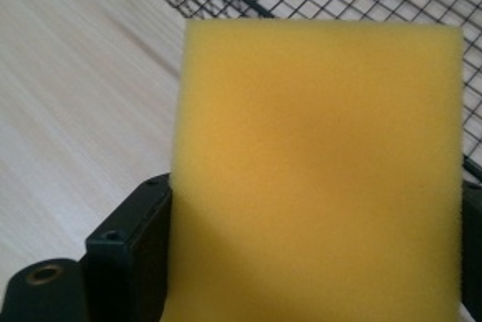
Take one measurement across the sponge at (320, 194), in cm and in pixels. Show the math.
Real size ≈ 6.6 cm
Opposite edges: (172, 192), (460, 197)
Size in the image = √((460 - 172)² + (197 - 192)²) = 288 px
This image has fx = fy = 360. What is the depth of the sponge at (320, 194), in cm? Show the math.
Distance from the camera = focal length × real size / size in the image = 360 × 6.6 / 288 = 8.2 cm
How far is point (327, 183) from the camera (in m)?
0.080
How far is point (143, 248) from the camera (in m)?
0.069
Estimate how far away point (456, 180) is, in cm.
8.1
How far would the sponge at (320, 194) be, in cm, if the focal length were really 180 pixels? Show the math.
Distance from the camera = focal length × real size / size in the image = 180 × 6.6 / 288 = 4.1 cm
